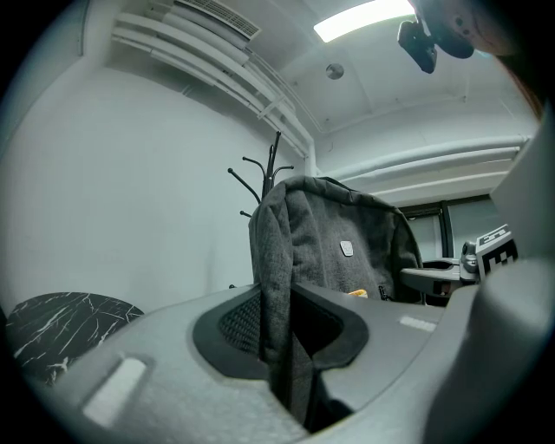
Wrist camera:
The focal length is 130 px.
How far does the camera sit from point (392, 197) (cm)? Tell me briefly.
In this image, the depth of point (392, 197) is roughly 130.0 centimeters.
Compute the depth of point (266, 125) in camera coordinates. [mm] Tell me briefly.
The range from the camera to point (266, 125) is 1723 millimeters.
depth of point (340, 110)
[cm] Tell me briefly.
From the lens, point (340, 110) is about 156.8 centimeters away.
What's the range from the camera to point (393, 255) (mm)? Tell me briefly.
From where the picture was taken, point (393, 255) is about 171 millimeters away.
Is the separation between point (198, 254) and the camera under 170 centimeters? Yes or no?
Yes.
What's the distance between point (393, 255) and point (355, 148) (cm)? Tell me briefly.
Measured in 3D, the distance from point (393, 255) to point (355, 148) is 193.3 centimeters.
